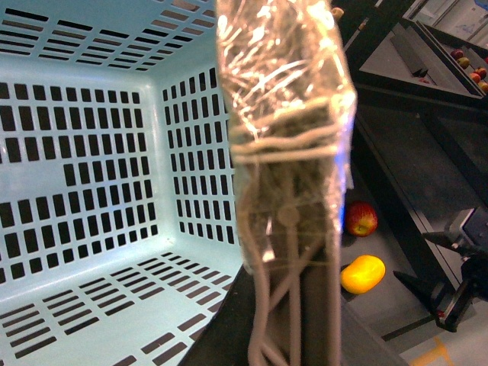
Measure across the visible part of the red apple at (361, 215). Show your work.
Real span ≈ 8.9 cm
Endpoints: (361, 201), (361, 236)
Span in pixels = 236 − 201 = 35 px
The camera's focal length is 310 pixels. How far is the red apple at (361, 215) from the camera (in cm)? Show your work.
Distance from the camera = focal length × real span ÷ span in pixels = 310 × 8.9 ÷ 35 = 78.8 cm
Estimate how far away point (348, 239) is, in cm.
73.6
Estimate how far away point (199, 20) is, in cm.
24.2
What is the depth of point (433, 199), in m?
0.941
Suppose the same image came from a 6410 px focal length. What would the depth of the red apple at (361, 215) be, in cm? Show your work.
Distance from the camera = focal length × real span ÷ span in pixels = 6410 × 8.9 ÷ 35 = 1630.0 cm
